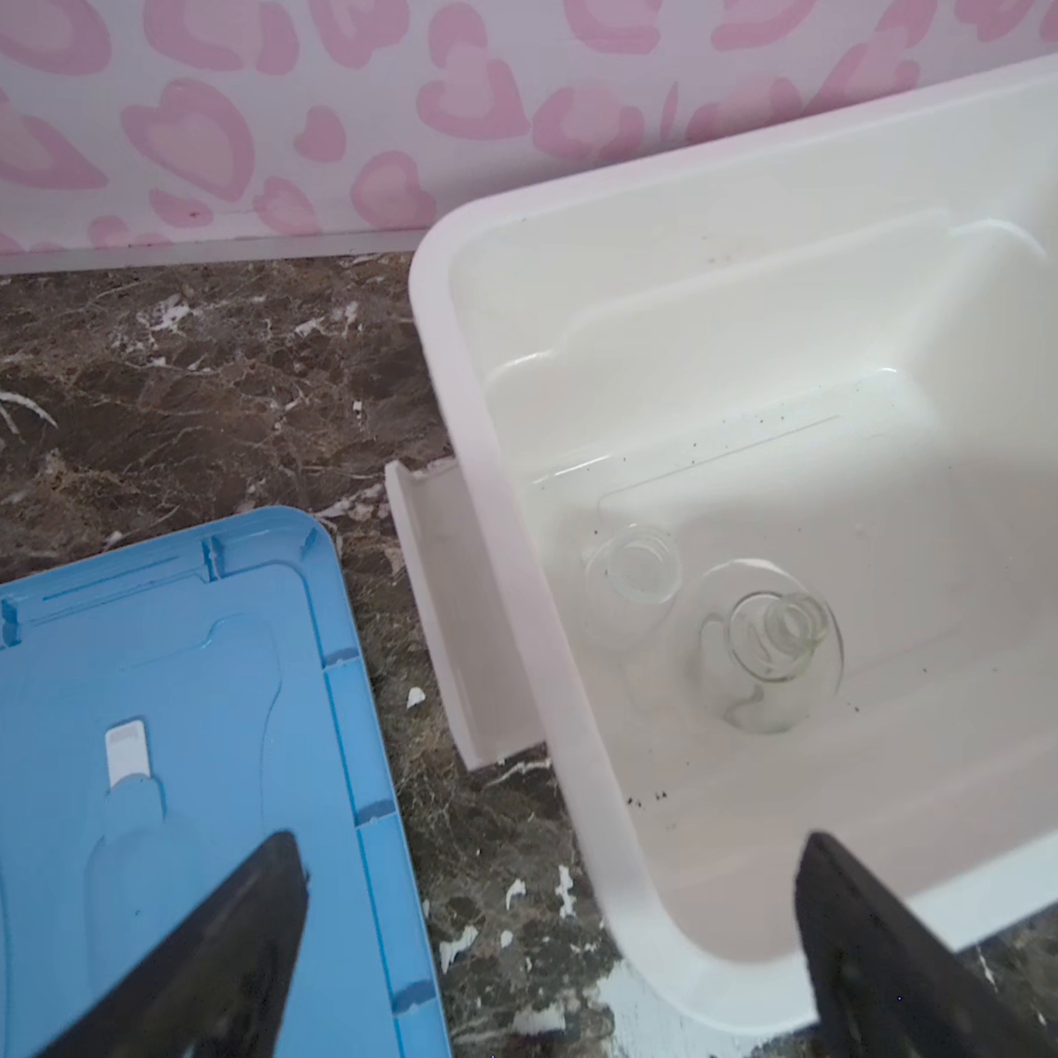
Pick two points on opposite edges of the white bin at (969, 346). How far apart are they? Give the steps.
Actual size ~ 24.9 cm
Opposite edges: (827, 114), (1034, 910)
Size in pixels = sqrt((1034 - 827)**2 + (910 - 114)**2) = 822 px
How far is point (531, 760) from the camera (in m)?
0.308
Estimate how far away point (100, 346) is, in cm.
38.4
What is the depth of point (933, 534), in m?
0.352
